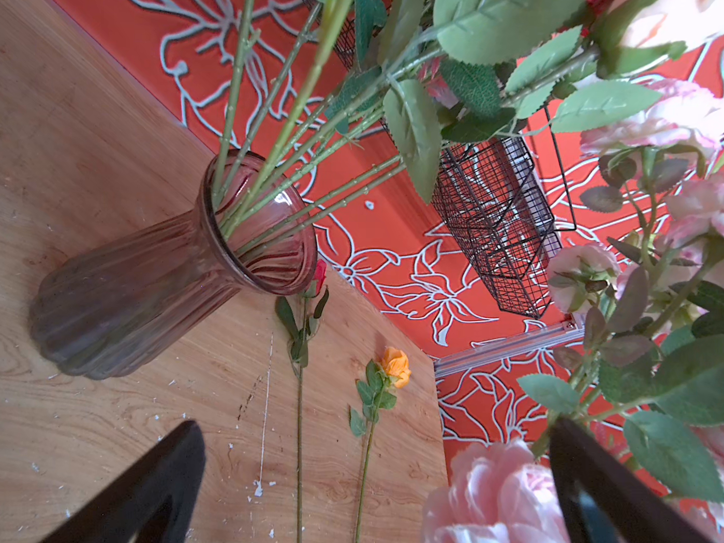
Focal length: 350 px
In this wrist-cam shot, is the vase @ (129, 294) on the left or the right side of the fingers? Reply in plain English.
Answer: Easy: left.
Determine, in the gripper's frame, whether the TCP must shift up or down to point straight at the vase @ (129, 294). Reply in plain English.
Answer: Move down.
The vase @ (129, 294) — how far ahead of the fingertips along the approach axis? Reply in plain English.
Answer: The vase @ (129, 294): 137 mm.
